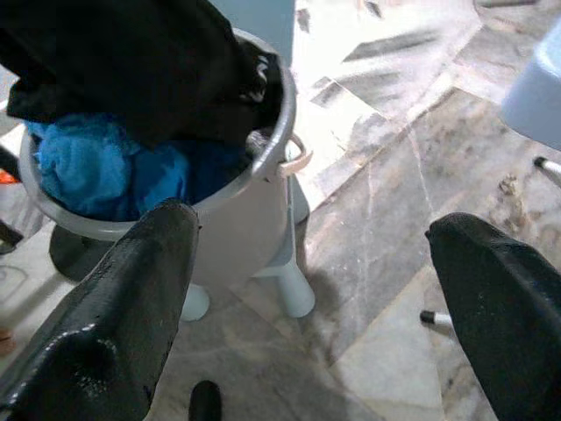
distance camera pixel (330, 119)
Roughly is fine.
Roughly 113 cm.
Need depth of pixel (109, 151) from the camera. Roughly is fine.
Roughly 37 cm.
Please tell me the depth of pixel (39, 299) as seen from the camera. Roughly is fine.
Roughly 95 cm.
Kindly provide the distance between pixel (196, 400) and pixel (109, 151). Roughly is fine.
Roughly 62 cm.
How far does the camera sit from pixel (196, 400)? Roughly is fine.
Roughly 77 cm.
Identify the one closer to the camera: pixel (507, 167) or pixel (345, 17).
Pixel (507, 167).
